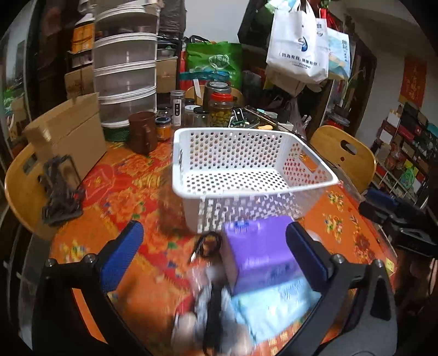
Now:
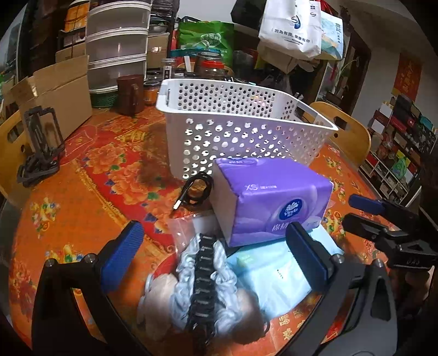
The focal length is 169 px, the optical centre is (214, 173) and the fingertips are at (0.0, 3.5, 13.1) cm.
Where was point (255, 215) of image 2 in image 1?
[252, 277]
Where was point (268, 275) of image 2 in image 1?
[261, 312]
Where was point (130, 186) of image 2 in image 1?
[152, 236]
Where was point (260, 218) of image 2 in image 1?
[256, 278]
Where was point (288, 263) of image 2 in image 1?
[277, 302]
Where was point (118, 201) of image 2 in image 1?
[144, 251]
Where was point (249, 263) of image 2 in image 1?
[247, 303]
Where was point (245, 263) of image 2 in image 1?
[244, 303]
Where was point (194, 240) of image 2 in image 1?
[207, 288]
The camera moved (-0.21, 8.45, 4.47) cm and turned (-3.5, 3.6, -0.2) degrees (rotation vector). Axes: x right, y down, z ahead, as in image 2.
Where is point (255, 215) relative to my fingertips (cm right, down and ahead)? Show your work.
In image 1: (252, 277)
Lens distortion: too large to triangulate
Depth by eye ≈ 14.9 cm
Right of the camera ≈ 3.8 cm
Down from the camera ≈ 3.9 cm
From the fingertips = (right, down, depth) − fingertips = (3.8, 3.9, 14.9) − (0.0, 3.5, 13.1) = (3.8, 0.4, 1.8) cm
Between the fingers? no
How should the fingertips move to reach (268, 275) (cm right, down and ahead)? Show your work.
In image 1: (261, 312)
Lens distortion: too large to triangulate
Depth by eye ≈ 14.3 cm
Right of the camera ≈ 5.6 cm
Down from the camera ≈ 10.4 cm
From the fingertips = (right, down, depth) − fingertips = (5.6, 10.4, 14.3) − (0.0, 3.5, 13.1) = (5.6, 6.9, 1.2) cm
Between the fingers? no
